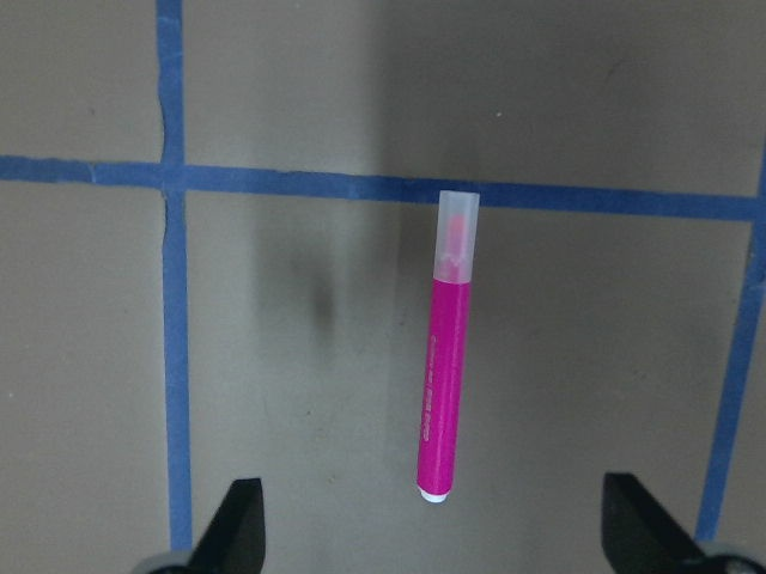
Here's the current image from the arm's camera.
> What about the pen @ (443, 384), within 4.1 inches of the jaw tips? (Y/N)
Y
